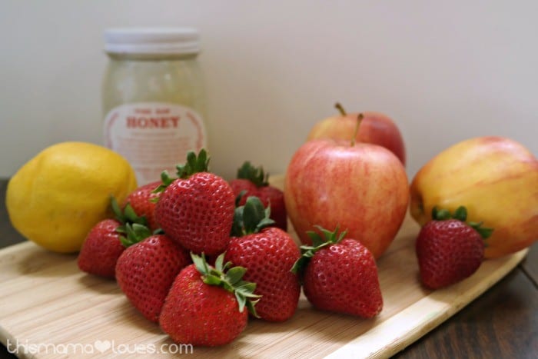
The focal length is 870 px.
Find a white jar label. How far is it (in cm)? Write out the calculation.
Position in the image: (154, 136)
Edges: (104, 135), (205, 137)
Size in pixels = sqrt((205 - 104)^2 + (137 - 135)^2) = 101 px
Physical size ≈ 7.2 cm
Depth = focal length * physical size / size in pixels = 870 * 7.2 / 101 = 62.0 cm
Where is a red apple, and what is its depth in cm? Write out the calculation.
Position in the image: (347, 191)
Edges: (286, 173), (406, 208)
Size in pixels = sqrt((406 - 286)^2 + (208 - 173)^2) = 125 px
Physical size ≈ 7.5 cm
Depth = focal length * physical size / size in pixels = 870 * 7.5 / 125 = 52.2 cm
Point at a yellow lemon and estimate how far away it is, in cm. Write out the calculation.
Position in the image: (67, 193)
Edges: (13, 225), (124, 159)
Size in pixels = sqrt((124 - 13)^2 + (225 - 159)^2) = 129 px
Physical size ≈ 7.9 cm
Depth = focal length * physical size / size in pixels = 870 * 7.9 / 129 = 53.3 cm
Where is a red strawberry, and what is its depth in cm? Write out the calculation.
Position in the image: (267, 261)
Edges: (247, 200), (285, 320)
Size in pixels = sqrt((285 - 247)^2 + (320 - 200)^2) = 126 px
Physical size ≈ 6.6 cm
Depth = focal length * physical size / size in pixels = 870 * 6.6 / 126 = 45.6 cm
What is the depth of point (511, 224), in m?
0.526
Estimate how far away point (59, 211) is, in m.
0.527
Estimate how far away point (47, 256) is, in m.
0.550
